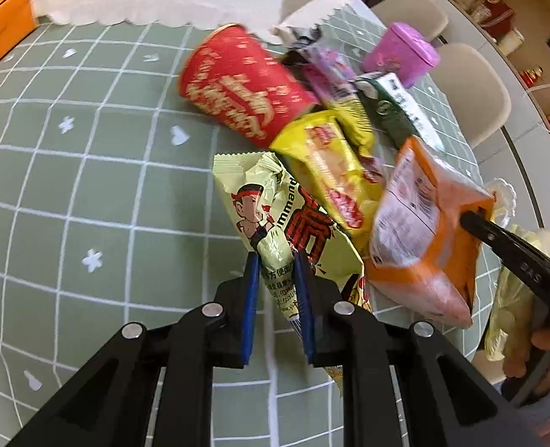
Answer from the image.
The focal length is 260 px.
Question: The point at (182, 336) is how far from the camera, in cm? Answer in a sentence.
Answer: The photo places the point at (182, 336) at a depth of 6.7 centimetres.

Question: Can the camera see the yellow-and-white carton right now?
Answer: no

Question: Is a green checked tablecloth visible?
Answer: yes

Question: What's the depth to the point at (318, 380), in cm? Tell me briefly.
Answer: The point at (318, 380) is at a depth of 16.3 centimetres.

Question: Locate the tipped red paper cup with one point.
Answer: (239, 84)

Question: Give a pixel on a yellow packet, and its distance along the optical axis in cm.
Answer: (332, 178), 18.5 centimetres

